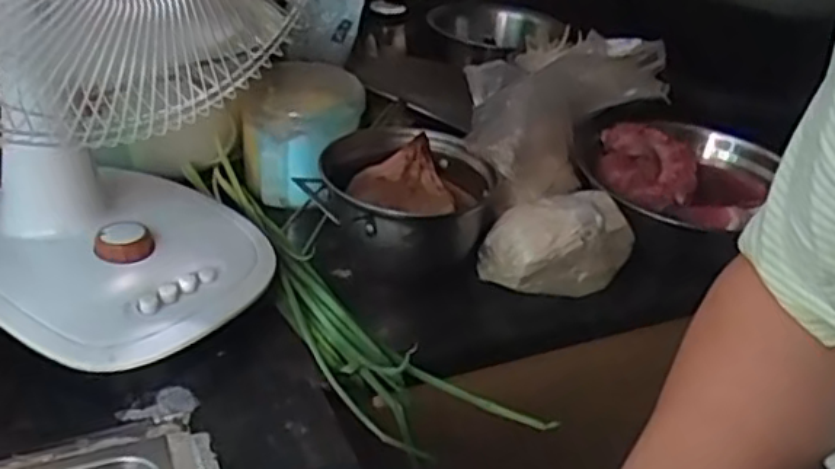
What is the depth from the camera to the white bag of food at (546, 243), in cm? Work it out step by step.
Edge pixels: (476, 267), (634, 234)
True size across the line of sight ≈ 14.1 cm
Size in the image = sqrt((634 - 476)^2 + (267 - 234)^2) = 161 px
Focal length ≈ 820 px
Distance from the camera = focal length * true size / size in the image = 820 * 14.1 / 161 = 71.8 cm
